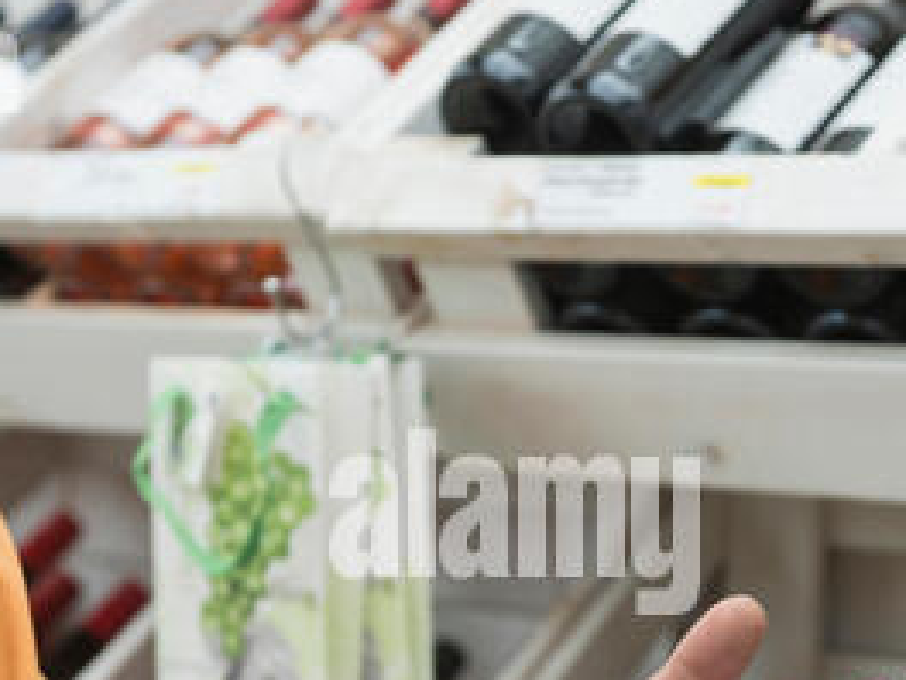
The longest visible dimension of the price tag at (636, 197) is 0.10 meters.
